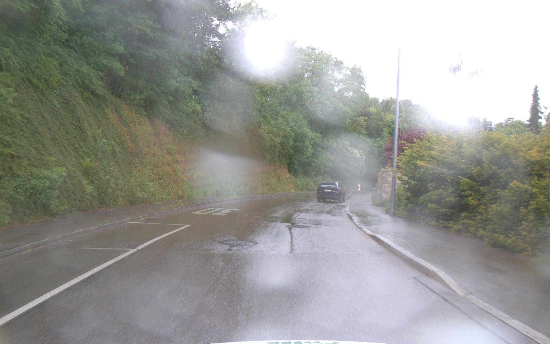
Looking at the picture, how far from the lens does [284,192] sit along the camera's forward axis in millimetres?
42607

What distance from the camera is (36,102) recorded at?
1454 cm

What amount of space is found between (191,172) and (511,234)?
70.7 ft

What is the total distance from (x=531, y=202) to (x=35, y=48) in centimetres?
1541

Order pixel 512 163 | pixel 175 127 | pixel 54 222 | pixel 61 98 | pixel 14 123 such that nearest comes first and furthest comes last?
pixel 512 163, pixel 54 222, pixel 14 123, pixel 61 98, pixel 175 127

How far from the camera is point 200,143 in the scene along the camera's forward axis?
3126 centimetres

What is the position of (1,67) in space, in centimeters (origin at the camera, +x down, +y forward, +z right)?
(-272, 1296, -779)

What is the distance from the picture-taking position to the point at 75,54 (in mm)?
19314

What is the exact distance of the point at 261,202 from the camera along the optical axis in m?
41.0

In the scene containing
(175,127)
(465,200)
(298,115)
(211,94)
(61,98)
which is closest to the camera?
(465,200)

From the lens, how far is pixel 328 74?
72.9 metres

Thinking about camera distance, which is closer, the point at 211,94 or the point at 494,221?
the point at 494,221

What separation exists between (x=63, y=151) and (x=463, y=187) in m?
11.7

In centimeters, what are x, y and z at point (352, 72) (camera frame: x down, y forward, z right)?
(-1393, 7033, 1108)

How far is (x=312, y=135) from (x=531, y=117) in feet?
106

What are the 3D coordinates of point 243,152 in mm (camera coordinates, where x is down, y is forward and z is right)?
(-1302, 38664, -2964)

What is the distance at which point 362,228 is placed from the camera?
13.6 meters

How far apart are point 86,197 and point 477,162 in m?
11.4

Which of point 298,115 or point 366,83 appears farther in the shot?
point 366,83

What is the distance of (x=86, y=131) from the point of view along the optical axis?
16307 mm

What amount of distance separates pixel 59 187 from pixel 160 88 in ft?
45.4

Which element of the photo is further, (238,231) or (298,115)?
(298,115)

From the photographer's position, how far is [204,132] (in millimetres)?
33201
